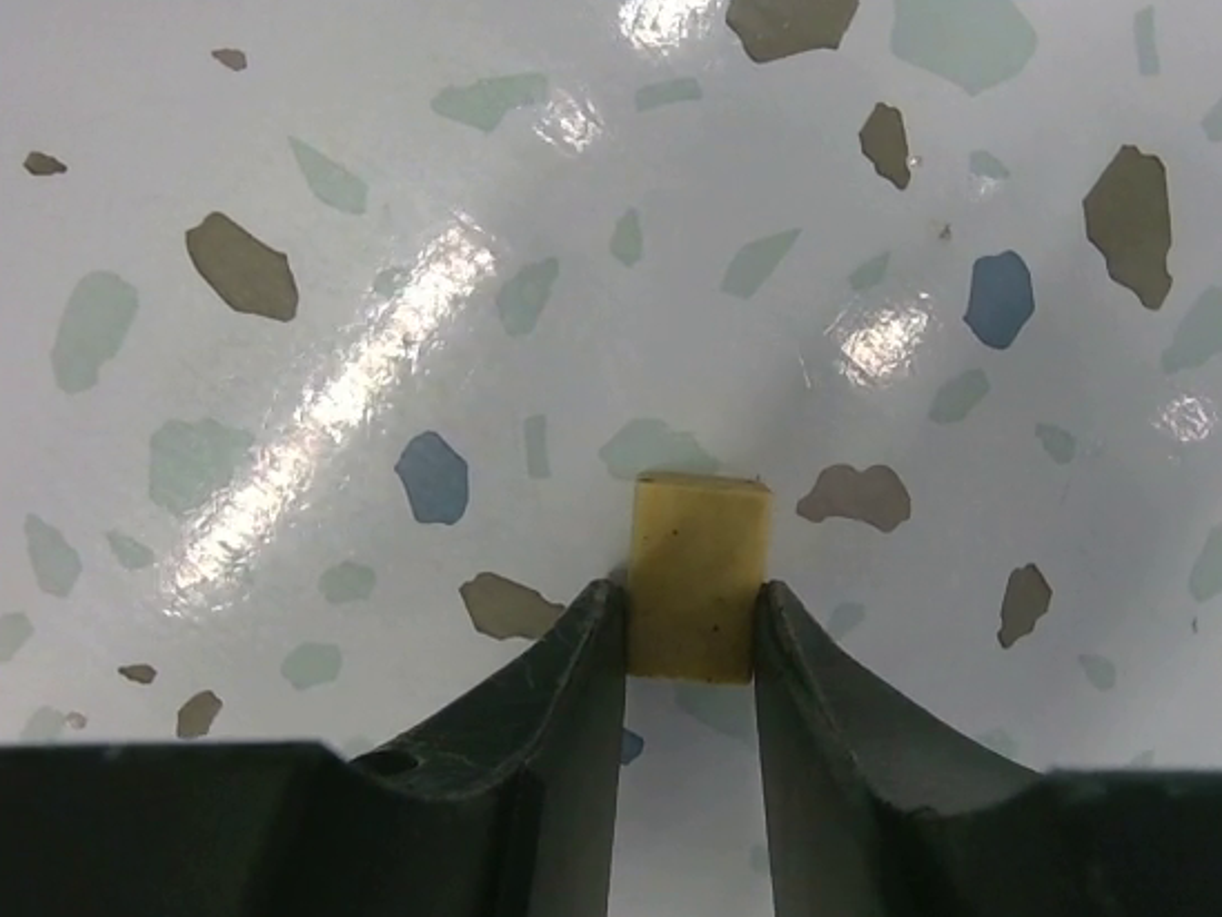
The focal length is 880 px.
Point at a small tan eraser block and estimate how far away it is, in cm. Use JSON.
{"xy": [702, 526], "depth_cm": 13.8}
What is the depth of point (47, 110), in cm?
13.7
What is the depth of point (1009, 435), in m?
0.15
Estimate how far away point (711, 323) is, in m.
0.15
